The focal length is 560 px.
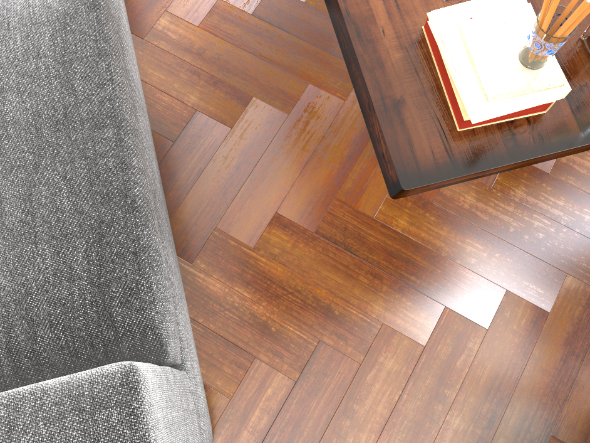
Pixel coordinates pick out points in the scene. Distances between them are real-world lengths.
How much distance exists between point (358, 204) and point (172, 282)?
2.01ft

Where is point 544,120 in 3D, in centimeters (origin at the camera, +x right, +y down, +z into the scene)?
(43, -17, 96)

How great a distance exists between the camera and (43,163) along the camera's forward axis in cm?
134

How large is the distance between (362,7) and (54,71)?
0.83 metres

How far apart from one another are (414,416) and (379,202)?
2.07ft

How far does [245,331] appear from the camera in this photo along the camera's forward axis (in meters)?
1.60

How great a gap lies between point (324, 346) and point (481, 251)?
21.7 inches

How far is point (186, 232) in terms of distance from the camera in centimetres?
169

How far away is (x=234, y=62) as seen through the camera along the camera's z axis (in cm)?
187

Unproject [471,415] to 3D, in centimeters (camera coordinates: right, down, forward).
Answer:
(49, 53, 152)

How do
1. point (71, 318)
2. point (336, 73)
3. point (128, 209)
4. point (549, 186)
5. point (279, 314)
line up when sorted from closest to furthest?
point (71, 318) → point (128, 209) → point (279, 314) → point (549, 186) → point (336, 73)

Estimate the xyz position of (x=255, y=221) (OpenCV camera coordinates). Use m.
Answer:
(-0.12, 0.00, 1.70)

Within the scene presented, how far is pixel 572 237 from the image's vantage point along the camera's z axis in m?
1.68

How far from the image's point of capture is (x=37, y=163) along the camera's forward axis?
4.38 feet

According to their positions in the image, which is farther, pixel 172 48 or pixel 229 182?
pixel 172 48

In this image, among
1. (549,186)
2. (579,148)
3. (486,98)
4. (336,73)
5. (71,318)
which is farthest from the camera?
(336,73)

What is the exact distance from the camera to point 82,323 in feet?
4.03

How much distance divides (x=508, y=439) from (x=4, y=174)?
1.47m

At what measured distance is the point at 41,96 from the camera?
4.57 feet

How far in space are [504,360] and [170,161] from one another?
116cm

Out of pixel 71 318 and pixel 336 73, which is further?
pixel 336 73

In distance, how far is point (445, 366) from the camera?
1565mm

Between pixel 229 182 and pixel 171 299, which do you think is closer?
pixel 171 299
